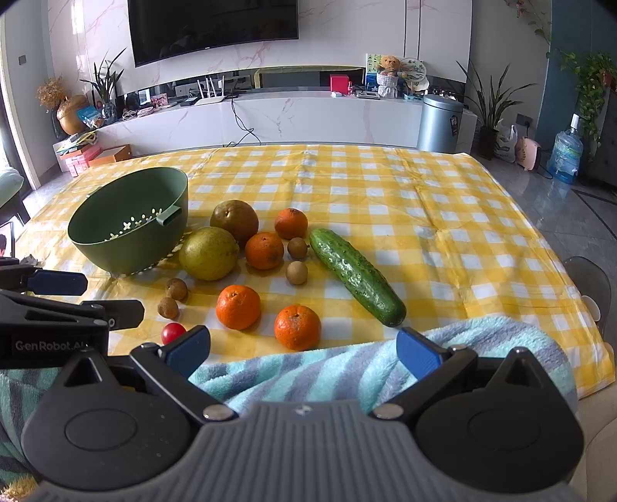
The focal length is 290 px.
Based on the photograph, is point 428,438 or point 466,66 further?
point 466,66

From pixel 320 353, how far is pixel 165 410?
0.17 m

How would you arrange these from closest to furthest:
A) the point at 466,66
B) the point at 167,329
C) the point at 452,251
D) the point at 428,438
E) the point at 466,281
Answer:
the point at 428,438, the point at 167,329, the point at 466,281, the point at 452,251, the point at 466,66

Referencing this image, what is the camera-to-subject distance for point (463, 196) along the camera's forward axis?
47.7 cm

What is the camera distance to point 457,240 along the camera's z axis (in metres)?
0.38

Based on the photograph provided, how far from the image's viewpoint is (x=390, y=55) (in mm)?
1514

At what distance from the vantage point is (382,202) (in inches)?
18.09

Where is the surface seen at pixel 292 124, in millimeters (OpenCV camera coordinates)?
(-71, -858, 1689)

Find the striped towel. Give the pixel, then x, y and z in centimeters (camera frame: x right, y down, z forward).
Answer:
(319, 370), at (1.0, 7.0, 17.5)

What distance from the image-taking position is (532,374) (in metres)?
0.06

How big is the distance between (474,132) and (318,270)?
1.86 metres

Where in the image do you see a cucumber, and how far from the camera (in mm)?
(356, 276), 297 mm

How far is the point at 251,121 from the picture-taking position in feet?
5.53

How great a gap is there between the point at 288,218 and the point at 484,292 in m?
0.27

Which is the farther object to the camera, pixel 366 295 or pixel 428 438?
pixel 366 295

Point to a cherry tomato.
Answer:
(173, 333)

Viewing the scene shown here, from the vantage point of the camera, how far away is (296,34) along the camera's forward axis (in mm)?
1403

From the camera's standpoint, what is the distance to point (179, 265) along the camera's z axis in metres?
0.36

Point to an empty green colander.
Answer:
(130, 228)

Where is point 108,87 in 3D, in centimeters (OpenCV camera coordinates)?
(-154.4, -136.3, 159.1)

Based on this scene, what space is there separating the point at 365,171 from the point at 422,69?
1.61 meters
